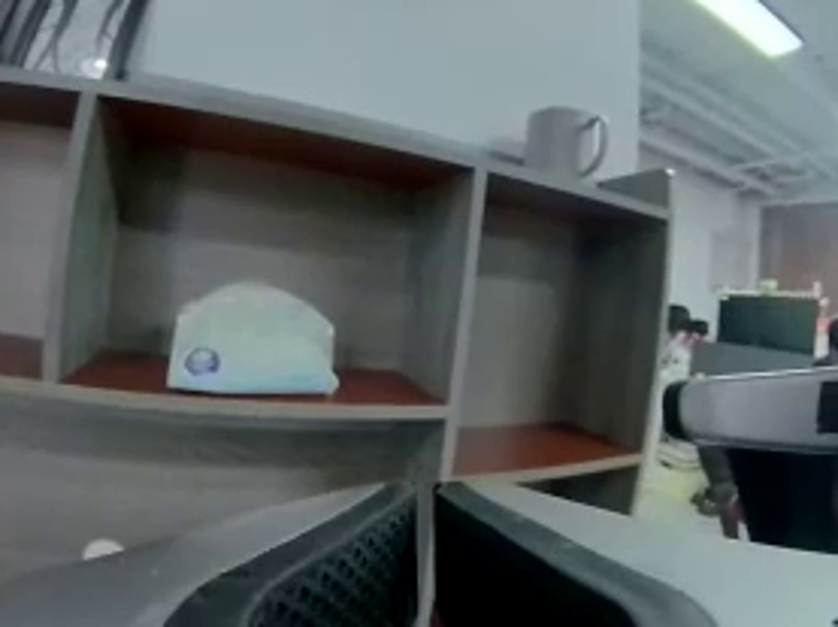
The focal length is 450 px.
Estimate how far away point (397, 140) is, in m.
0.359
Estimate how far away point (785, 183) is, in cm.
408.9
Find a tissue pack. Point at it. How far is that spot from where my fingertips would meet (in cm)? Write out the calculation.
Where the fingertips would meet: at (443, 470), depth: about 11.0 cm
Tissue pack: at (255, 343), depth: about 33.3 cm
Forward = object depth - fingertip depth = 33.3 - 11.0 = 22.3 cm
Right of the fingertips: about -12.6 cm
Down from the fingertips: about 1.0 cm
Straight-line distance = sqrt(forward^2 + right^2 + down^2) = sqrt(22.3^2 + (-12.6)^2 + 1.0^2) = 25.6 cm
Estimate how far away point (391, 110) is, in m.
0.497
